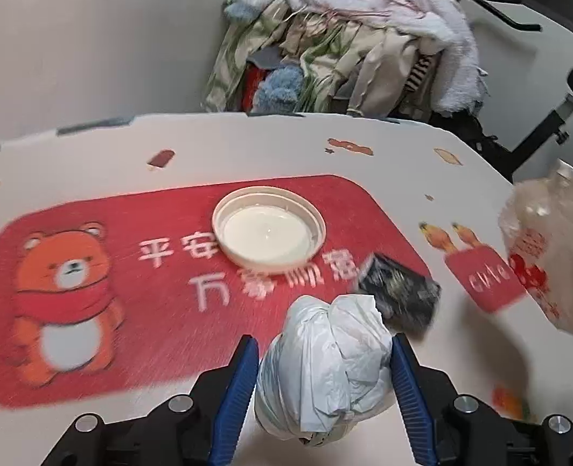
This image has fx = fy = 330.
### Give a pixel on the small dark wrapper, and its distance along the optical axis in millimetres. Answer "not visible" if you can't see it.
(399, 296), 231 millimetres

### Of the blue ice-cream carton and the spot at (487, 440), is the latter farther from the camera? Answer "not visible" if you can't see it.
not visible

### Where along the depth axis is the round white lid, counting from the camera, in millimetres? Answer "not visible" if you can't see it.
275 millimetres.

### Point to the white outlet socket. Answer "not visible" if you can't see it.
not visible

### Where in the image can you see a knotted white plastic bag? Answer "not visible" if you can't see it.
(326, 371)

